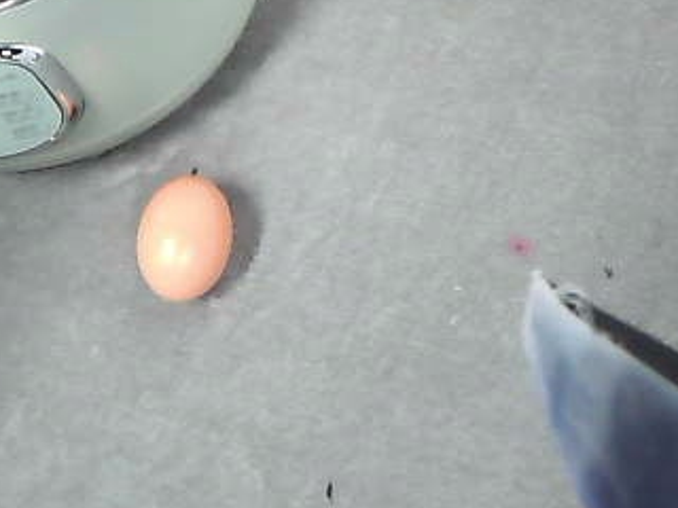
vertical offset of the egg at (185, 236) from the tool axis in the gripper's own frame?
12.5 centimetres down.

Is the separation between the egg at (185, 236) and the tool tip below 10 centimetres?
No.

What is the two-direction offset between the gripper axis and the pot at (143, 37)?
3.3 centimetres left; 4.5 centimetres down.

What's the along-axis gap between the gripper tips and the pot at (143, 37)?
28.4 centimetres.

